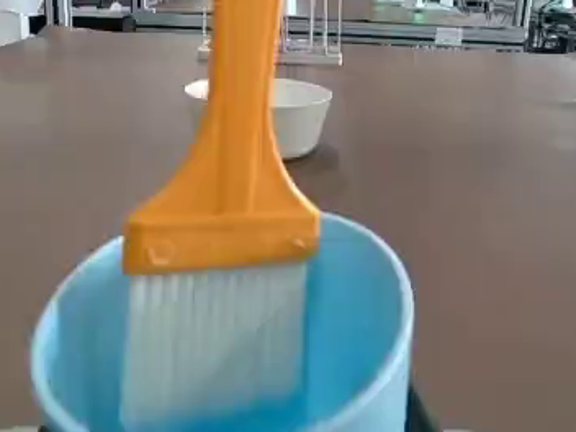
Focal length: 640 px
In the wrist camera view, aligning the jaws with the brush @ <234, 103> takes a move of 0 mm to the left and 69 mm up.
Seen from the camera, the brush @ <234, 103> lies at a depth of 109 mm.
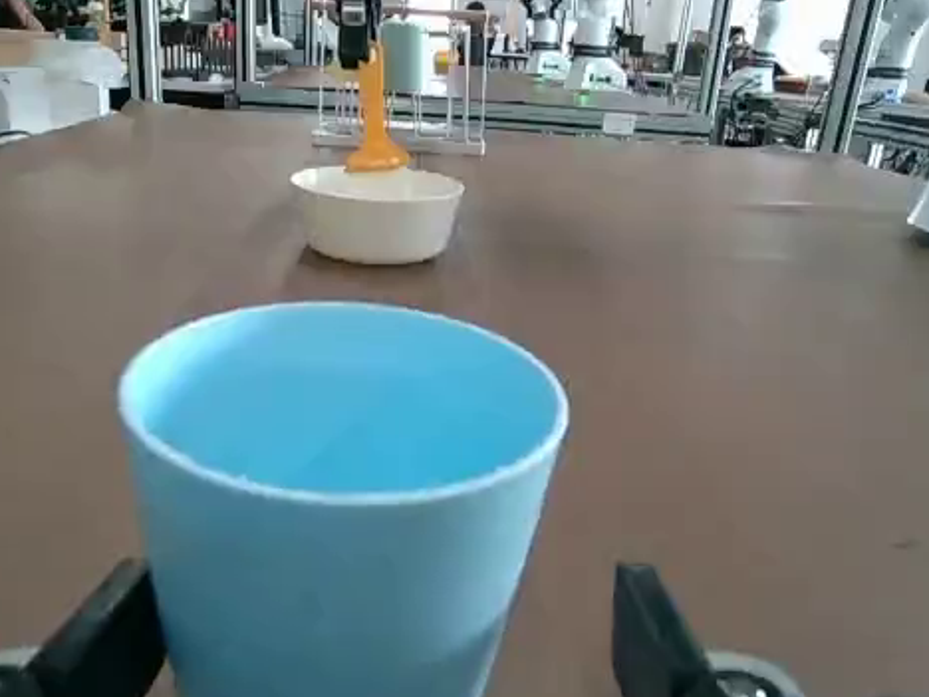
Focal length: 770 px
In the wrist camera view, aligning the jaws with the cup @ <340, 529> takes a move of 4 mm to the left and 29 mm up.
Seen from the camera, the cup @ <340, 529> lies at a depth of 104 mm.
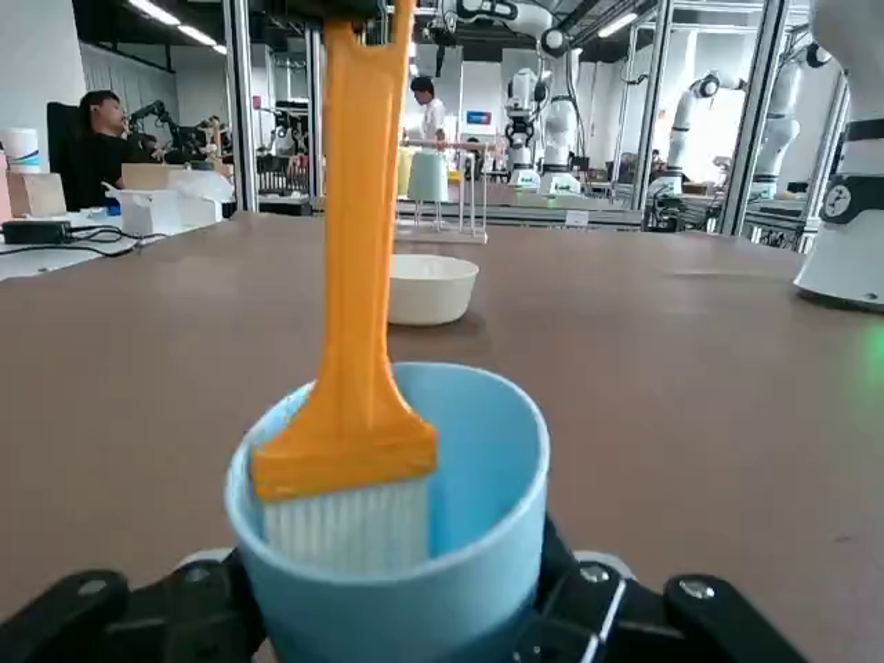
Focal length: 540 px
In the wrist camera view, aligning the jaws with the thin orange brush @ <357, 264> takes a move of 7 mm to the left and 71 mm up.
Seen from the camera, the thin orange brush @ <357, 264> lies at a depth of 99 mm.
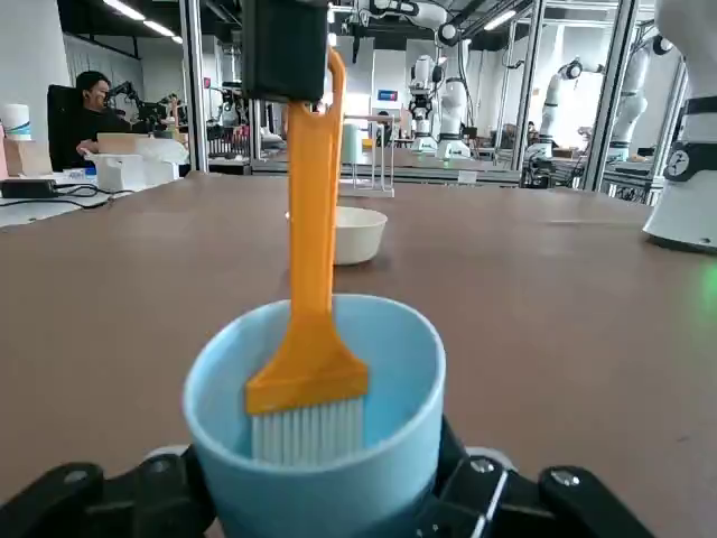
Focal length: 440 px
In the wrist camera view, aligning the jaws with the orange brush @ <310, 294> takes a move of 5 mm to the left and 49 mm up.
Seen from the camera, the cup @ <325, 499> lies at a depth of 88 mm.
